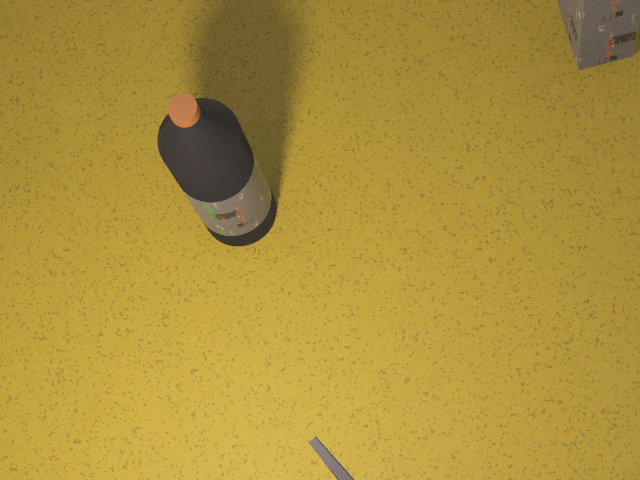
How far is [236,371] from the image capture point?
166.9 centimetres

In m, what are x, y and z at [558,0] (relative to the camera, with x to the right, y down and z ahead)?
(0.285, -0.286, 1.747)

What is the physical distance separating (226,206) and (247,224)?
74 millimetres

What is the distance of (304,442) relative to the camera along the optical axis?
163.3 centimetres

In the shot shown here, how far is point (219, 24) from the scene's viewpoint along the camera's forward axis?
1.81 metres

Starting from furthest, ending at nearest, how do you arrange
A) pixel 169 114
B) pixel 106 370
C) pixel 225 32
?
pixel 225 32
pixel 106 370
pixel 169 114

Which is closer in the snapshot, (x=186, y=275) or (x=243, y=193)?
(x=243, y=193)

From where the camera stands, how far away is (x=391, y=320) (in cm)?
166.3

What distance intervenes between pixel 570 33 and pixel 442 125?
18.4 centimetres

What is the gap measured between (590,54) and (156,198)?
21.16 inches

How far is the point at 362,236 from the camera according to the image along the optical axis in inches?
66.90

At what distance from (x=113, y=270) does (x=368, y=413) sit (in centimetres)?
35.0

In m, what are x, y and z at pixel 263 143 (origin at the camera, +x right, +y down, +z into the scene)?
(-0.068, -0.116, 1.752)

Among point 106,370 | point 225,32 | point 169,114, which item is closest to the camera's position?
point 169,114

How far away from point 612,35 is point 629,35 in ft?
0.08

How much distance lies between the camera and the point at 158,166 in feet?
5.78

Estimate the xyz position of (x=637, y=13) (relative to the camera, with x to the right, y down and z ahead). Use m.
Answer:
(0.351, -0.250, 1.617)

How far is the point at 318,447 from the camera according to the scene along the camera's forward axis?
1.21 meters

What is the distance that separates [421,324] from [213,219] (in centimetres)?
26.4

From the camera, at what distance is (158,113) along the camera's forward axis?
1.78 metres

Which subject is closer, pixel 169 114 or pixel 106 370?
pixel 169 114

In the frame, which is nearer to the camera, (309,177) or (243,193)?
(243,193)

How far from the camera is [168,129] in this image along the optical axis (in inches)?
58.08
